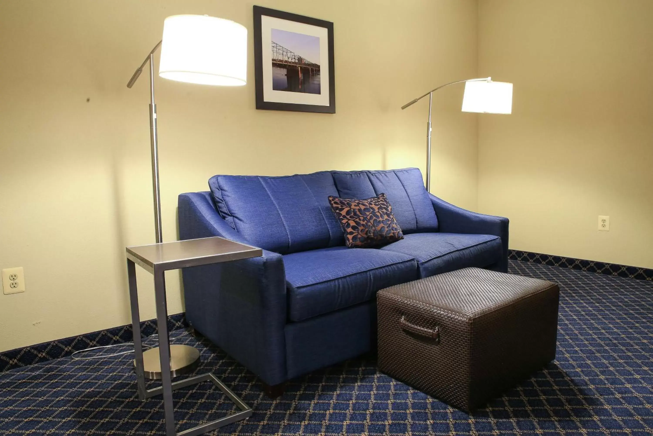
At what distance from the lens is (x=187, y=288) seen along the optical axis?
2424mm

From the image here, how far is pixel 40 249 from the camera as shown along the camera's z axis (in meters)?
2.14

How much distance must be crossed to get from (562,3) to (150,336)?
3.71 m

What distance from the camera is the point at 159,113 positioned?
241 cm

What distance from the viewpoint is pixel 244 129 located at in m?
2.71

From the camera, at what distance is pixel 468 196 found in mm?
4137

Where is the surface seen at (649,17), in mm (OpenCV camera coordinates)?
(2155, -1335, 3041)

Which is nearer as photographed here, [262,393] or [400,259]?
[262,393]

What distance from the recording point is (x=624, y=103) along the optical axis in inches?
126

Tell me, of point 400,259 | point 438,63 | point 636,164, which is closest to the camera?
point 400,259

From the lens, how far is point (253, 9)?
268 cm

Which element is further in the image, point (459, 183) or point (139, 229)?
point (459, 183)

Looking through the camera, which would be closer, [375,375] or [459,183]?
[375,375]

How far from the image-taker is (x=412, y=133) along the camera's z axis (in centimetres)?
361

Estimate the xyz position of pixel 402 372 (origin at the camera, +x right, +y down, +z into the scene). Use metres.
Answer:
(0.31, 0.62, 1.84)

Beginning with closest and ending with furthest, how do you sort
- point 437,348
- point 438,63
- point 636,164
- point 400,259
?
point 437,348
point 400,259
point 636,164
point 438,63

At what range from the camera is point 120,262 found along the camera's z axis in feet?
7.72

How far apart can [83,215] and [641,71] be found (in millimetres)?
3586

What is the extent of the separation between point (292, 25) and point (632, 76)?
236cm

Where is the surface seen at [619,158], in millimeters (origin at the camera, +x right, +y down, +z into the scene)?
(2100, -426, 3266)

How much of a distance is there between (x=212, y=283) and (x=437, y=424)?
1.13 m

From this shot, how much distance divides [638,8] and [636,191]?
1236mm

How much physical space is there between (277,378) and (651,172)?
2.93 m
